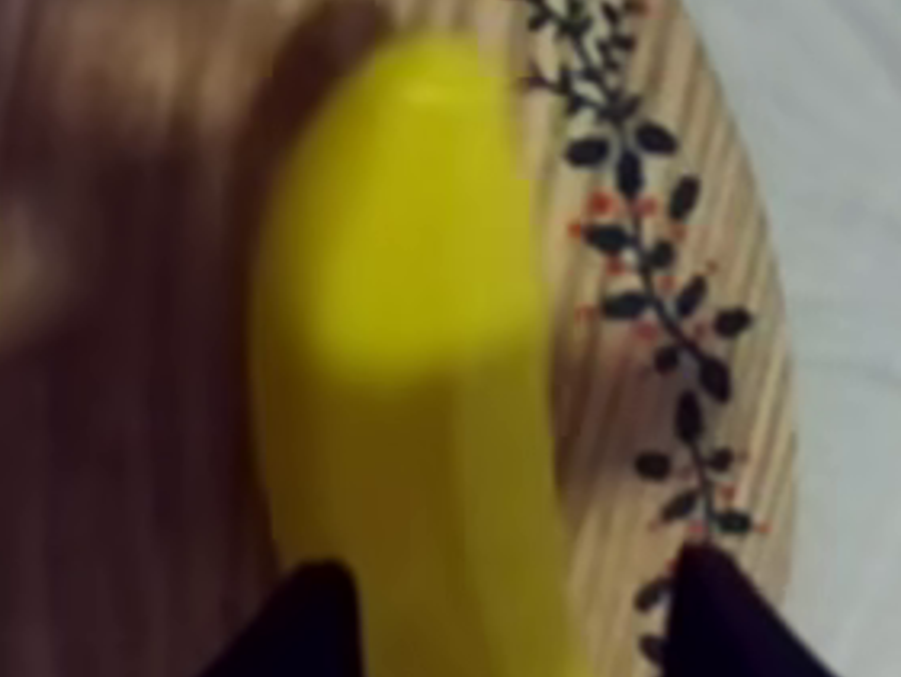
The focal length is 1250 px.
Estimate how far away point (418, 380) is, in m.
0.15
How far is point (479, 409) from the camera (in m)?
0.16
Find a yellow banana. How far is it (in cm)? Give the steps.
Pixel: (399, 277)
Edges: (270, 516), (553, 463)
Size in pixels = sqrt((553 - 270)^2 + (516 - 463)^2) = 288 px
True size: about 3.8 cm
Depth = focal length * true size / size in pixels = 1250 * 3.8 / 288 = 16.5 cm
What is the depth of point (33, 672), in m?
0.15
